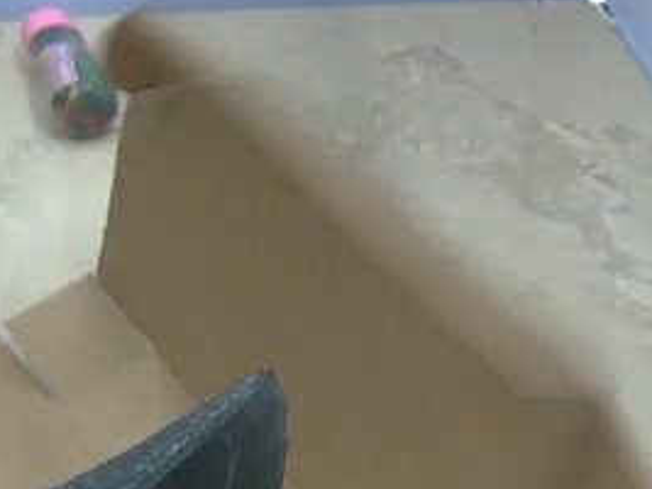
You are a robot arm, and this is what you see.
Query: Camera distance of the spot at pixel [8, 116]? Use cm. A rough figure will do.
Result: roughly 76 cm
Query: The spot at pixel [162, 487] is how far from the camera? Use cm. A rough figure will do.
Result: roughly 10 cm
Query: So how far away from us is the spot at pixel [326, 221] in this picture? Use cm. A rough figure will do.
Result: roughly 44 cm
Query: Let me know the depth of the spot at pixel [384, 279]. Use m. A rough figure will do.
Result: roughly 0.42 m
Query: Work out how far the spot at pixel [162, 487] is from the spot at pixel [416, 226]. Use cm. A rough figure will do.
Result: roughly 58 cm
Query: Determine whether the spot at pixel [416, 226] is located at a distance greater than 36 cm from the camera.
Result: yep
